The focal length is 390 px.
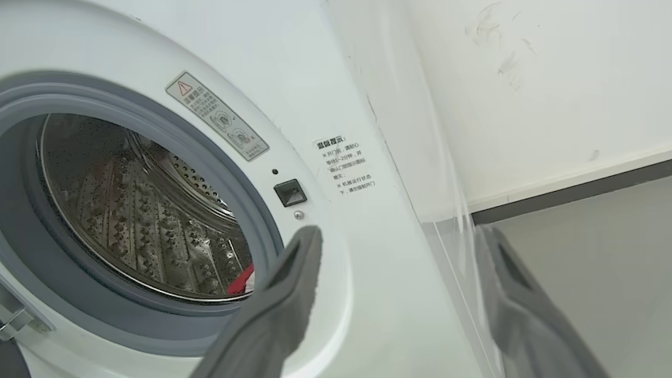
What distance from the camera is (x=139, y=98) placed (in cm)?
33.4

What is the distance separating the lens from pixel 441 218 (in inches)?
16.56

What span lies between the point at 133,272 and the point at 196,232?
23.1cm

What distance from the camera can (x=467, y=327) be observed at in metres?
0.372

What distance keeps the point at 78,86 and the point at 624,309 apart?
31.49 inches

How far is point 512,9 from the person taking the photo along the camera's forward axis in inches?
29.05

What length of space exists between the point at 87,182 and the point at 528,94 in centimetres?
84.3

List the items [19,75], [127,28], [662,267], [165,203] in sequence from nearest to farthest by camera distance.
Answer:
[127,28]
[19,75]
[662,267]
[165,203]

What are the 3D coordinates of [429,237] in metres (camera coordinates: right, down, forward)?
(0.082, 0.042, 0.330)

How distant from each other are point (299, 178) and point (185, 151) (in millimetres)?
98

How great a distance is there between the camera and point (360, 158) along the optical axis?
293mm

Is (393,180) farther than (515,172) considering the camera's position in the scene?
No

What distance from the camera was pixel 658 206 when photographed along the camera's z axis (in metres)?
0.743

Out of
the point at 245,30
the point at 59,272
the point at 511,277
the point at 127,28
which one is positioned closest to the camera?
the point at 511,277

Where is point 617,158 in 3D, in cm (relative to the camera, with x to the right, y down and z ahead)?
(64.7, -7.5, 81.0)

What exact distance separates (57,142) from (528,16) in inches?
31.80

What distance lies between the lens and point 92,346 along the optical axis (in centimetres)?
53.4

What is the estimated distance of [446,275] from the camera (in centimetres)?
35.3

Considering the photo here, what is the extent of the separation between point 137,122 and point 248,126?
0.092 metres

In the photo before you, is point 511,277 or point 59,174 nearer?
point 511,277

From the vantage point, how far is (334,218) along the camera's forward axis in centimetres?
32.4

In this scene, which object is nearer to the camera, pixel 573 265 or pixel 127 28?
pixel 127 28

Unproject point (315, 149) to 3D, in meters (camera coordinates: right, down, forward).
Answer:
(-0.014, -0.030, 0.297)
